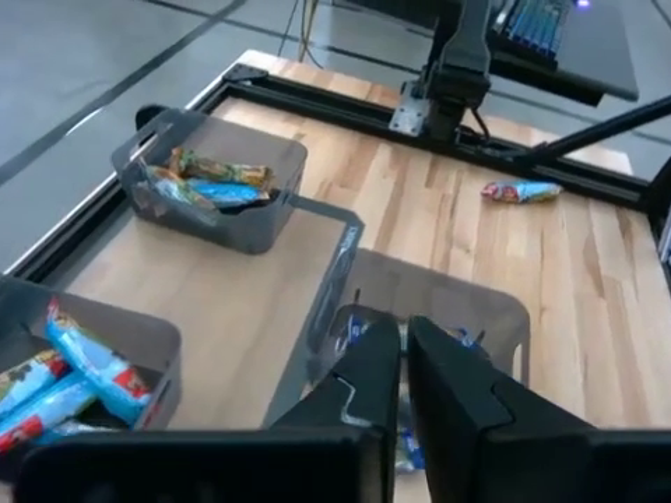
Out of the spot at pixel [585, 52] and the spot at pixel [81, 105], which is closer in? the spot at pixel [585, 52]
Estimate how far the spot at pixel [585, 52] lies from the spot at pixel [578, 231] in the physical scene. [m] ~0.54 m
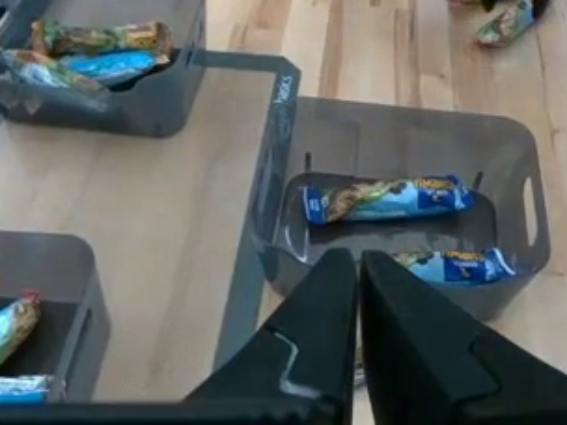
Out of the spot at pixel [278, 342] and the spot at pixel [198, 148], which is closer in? the spot at pixel [278, 342]
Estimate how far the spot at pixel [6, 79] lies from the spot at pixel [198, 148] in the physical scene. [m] ~0.18 m
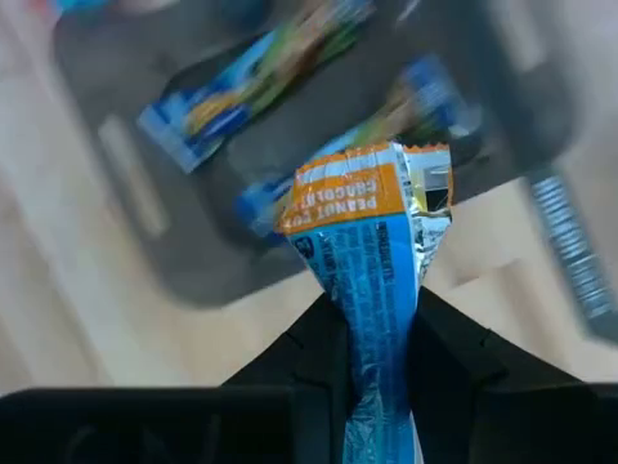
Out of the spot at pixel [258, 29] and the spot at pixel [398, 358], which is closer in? the spot at pixel [398, 358]
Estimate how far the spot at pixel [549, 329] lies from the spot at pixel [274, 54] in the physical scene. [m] ~0.23 m
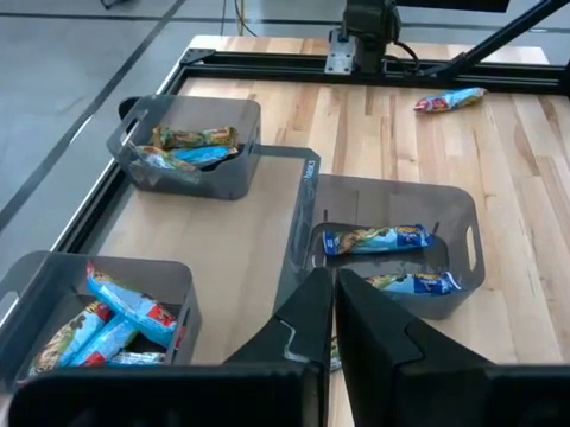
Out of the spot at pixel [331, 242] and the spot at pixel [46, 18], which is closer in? the spot at pixel [331, 242]
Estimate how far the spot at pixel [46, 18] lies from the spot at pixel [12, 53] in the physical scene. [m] ~0.54 m
